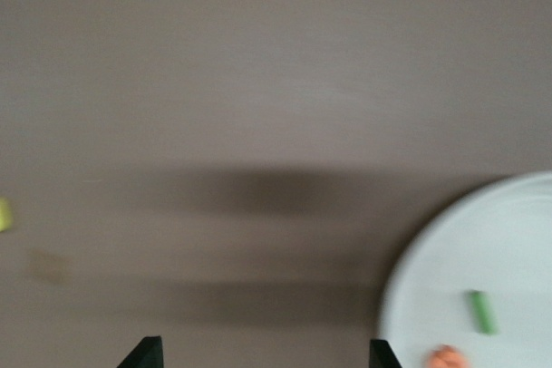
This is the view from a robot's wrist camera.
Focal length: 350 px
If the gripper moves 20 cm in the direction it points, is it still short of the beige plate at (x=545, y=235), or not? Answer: no
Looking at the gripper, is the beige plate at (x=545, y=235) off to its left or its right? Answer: right
